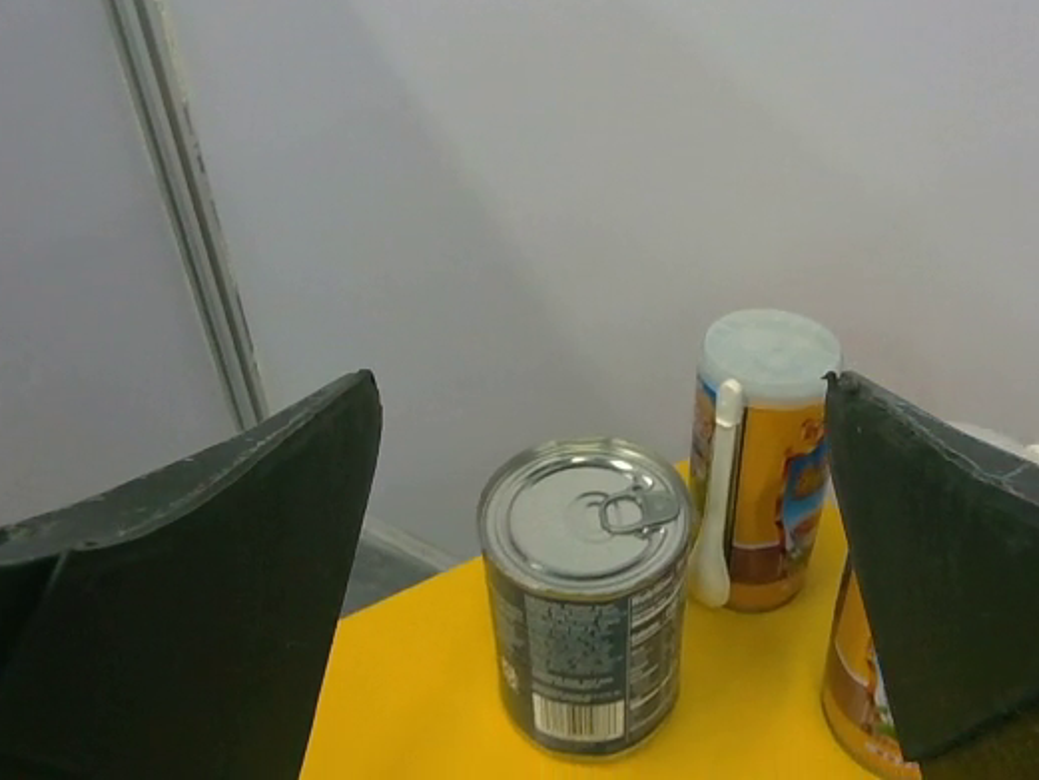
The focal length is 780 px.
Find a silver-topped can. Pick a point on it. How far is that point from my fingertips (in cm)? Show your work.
Where the fingertips would meet: pixel (598, 391), depth ≈ 14.9 cm
Silver-topped can: pixel (583, 521), depth ≈ 30.5 cm
Forward = object depth - fingertip depth = 30.5 - 14.9 = 15.6 cm
Right of the fingertips ≈ -0.8 cm
Down from the fingertips ≈ 6.8 cm
Straight-line distance = sqrt(forward^2 + right^2 + down^2) = sqrt(15.6^2 + (-0.8)^2 + 6.8^2) = 17.0 cm
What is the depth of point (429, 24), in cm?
55.7
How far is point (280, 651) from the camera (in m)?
0.10
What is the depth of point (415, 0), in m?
0.55
